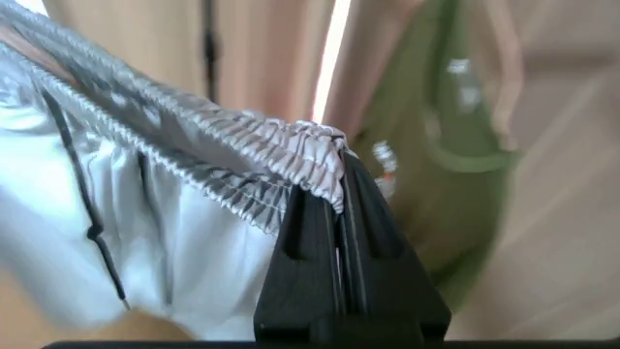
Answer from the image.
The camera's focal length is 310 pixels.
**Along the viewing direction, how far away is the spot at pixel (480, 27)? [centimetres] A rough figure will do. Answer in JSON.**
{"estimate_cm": 43}

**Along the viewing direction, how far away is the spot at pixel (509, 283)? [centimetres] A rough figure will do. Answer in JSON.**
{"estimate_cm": 73}

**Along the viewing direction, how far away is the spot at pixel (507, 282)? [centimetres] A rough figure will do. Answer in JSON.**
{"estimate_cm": 73}

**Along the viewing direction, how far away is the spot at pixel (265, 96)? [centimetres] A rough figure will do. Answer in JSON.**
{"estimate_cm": 73}

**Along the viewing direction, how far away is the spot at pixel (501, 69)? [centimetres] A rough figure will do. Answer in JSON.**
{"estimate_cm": 47}

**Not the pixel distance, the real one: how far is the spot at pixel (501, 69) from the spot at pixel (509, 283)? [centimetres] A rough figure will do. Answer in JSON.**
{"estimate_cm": 52}

